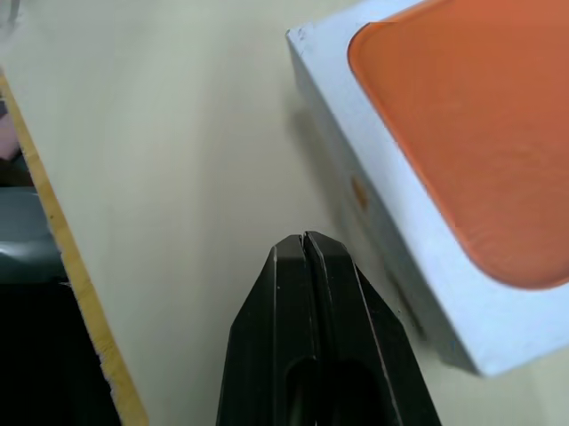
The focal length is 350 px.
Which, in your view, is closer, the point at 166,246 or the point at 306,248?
the point at 306,248

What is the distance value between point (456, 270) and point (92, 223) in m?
0.112

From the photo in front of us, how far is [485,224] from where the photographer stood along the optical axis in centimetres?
7.2

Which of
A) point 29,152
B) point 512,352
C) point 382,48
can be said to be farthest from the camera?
point 29,152

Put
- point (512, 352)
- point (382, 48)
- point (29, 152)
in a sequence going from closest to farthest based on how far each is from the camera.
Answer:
point (512, 352) → point (382, 48) → point (29, 152)

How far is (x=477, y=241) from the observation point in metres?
0.071

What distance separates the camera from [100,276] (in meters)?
0.111

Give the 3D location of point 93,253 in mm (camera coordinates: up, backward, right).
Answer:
(-13, -115, -61)

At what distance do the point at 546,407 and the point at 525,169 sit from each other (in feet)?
0.182

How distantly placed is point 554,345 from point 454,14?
0.082 meters

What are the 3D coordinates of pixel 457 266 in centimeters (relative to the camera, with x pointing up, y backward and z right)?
(-1.1, -7.0, 3.5)

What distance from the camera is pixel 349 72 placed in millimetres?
87

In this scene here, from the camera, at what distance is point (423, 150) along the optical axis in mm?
77

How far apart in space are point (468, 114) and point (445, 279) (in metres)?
0.040

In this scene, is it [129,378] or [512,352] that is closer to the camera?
[512,352]

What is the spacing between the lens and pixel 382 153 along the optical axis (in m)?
0.078

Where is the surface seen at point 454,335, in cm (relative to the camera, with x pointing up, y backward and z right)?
(-2.4, -6.8, 3.4)

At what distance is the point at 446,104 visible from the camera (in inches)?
3.28

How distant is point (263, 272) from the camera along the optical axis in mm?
75

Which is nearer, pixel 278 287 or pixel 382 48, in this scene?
pixel 278 287

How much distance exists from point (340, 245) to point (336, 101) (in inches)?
1.36

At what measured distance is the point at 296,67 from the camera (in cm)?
9.9

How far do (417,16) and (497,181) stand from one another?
51 millimetres
